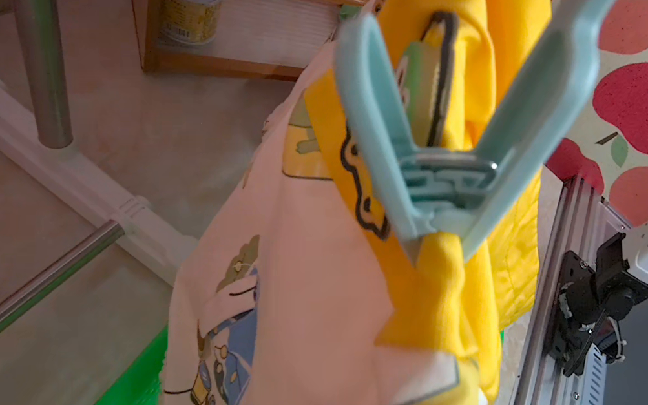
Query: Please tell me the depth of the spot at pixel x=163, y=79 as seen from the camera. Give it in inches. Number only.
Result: 22.3
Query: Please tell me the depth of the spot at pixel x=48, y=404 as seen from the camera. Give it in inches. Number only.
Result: 15.3
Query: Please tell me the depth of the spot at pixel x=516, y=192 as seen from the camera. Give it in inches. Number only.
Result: 2.6
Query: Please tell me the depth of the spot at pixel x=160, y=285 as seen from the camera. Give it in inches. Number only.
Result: 17.9
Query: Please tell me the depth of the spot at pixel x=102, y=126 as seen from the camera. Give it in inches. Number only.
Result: 20.1
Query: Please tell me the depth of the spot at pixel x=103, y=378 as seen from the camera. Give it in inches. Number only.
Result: 16.0
